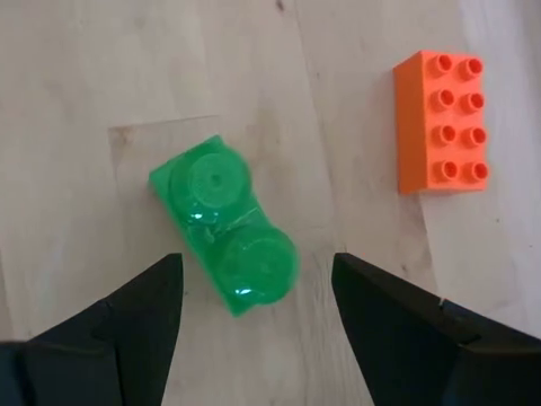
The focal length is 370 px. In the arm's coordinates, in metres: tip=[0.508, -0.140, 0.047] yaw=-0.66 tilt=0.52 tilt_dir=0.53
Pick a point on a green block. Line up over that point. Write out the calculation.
Green block: pixel (245, 249)
Going straight down, the gripper lands at: (247, 265)
Offset right in the picture: about -0.001 m
Offset up in the picture: about 0.004 m
Picture right, in the arm's axes = (cos(yaw), sin(yaw)) = (cos(-0.66), sin(-0.66)) = (0.790, -0.613)
Picture up, in the arm's axes = (-sin(yaw), cos(yaw)) = (0.613, 0.790)
Move = offset right * picture right + offset up * picture up = -0.001 * (0.790, -0.613) + 0.004 * (0.613, 0.790) = (0.002, 0.004) m
Target = tip + move = (0.508, -0.140) + (0.002, 0.004) = (0.510, -0.136) m
Length of the move = sqrt(0.002^2 + 0.004^2) = 0.004 m
Lined up before moving (within 0.02 m)? 0.004 < 0.02, so yes
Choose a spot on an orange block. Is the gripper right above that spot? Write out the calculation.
Orange block: pixel (437, 77)
Going straight down, the gripper lands at: (247, 265)
Offset right in the picture: about 0.092 m
Offset up in the picture: about 0.080 m
Picture right, in the arm's axes = (cos(yaw), sin(yaw)) = (cos(-0.66), sin(-0.66)) = (0.790, -0.613)
Picture up, in the arm's axes = (-sin(yaw), cos(yaw)) = (0.613, 0.790)
Move = offset right * picture right + offset up * picture up = 0.092 * (0.790, -0.613) + 0.080 * (0.613, 0.790) = (0.122, 0.007) m
Target = tip + move = (0.508, -0.140) + (0.122, 0.007) = (0.630, -0.133) m
Length of the move = sqrt(0.122^2 + 0.007^2) = 0.122 m
Lined up (within 0.02 m)? 0.122 >= 0.02, so no
